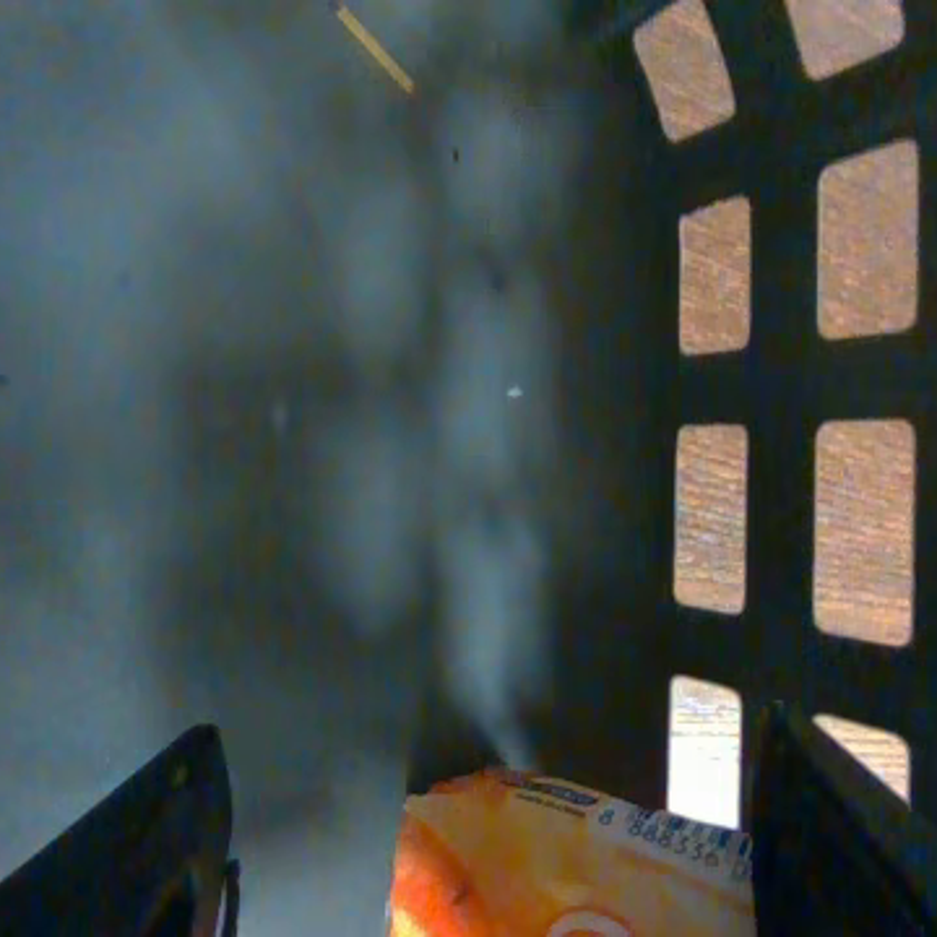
Operator: In the gripper's own frame, what is the left/right and up/down move toward the packet located at (x=534, y=860) (meters)? Format: JSON Count right and down as positive.
Robot: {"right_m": 0.008, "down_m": 0.011}
